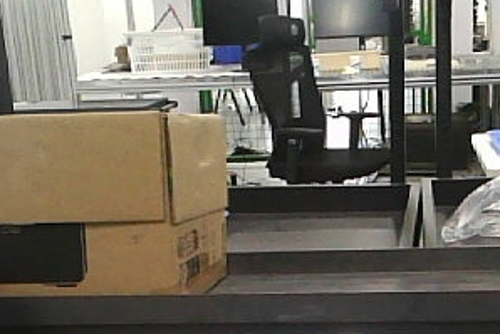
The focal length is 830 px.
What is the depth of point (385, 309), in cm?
96.3
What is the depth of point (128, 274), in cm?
100.5
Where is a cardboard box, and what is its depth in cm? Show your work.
Position in the image: (24, 205)
Edge pixels: (11, 116), (15, 294)
Span in the image = √((15 - 11)² + (294 - 116)²) = 178 px
Real span ≈ 21.5 cm
Distance = focal length · real span / span in the image = 830 · 21.5 / 178 = 100.3 cm
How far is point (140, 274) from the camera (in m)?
1.005
